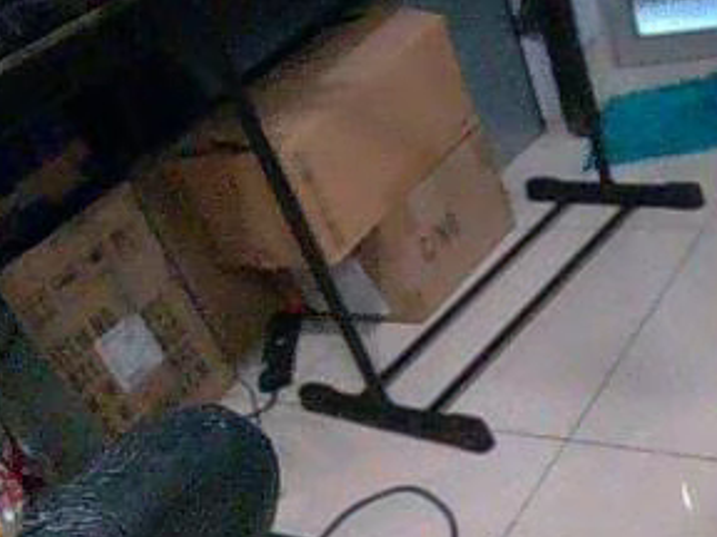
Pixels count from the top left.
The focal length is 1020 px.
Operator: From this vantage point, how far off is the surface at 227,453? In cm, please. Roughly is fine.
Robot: ~9cm
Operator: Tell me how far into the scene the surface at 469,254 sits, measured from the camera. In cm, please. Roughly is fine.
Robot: ~174cm
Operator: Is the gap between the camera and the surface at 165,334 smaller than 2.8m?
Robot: yes
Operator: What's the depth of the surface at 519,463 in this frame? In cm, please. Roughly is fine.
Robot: ~132cm
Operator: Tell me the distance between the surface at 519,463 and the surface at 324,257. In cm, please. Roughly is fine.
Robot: ~42cm
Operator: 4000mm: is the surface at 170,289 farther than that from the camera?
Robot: no
